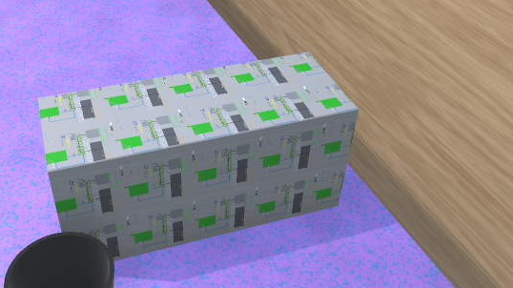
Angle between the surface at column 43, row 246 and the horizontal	83°
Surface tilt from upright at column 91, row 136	90°
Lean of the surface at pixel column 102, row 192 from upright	0°
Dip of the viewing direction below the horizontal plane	41°
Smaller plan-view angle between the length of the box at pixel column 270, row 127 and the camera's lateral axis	21°
